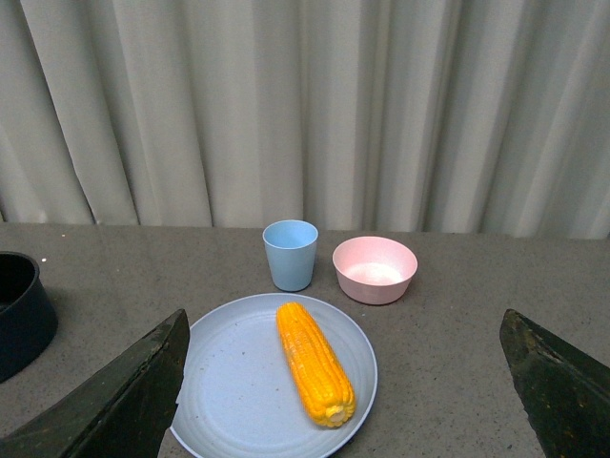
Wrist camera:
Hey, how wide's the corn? 4.7 cm
